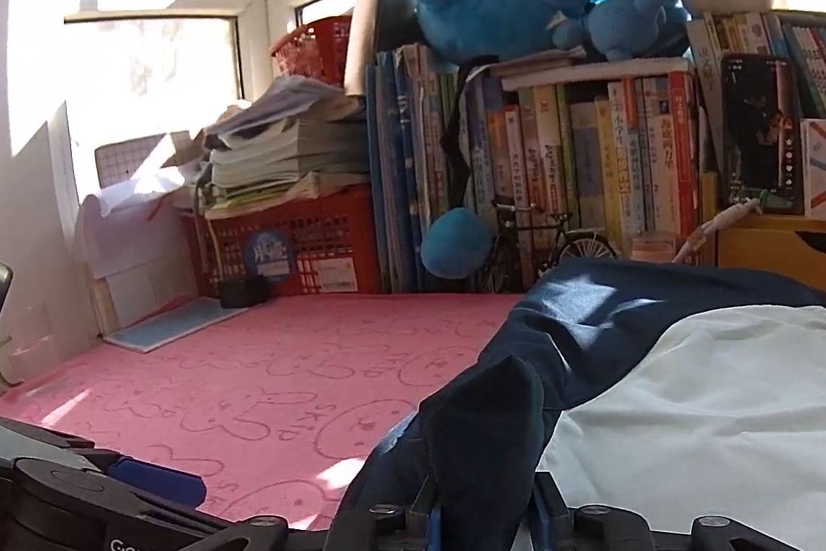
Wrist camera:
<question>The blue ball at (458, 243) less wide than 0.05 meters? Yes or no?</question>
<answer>no</answer>
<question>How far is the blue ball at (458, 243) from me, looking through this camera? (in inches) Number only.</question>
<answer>22.0</answer>
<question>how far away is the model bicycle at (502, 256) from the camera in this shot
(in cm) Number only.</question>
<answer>59.5</answer>
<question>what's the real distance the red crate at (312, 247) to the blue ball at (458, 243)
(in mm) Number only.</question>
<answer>219</answer>
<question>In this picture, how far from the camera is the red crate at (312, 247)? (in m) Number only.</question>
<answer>0.660</answer>
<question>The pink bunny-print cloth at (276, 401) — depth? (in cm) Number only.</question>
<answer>39.4</answer>
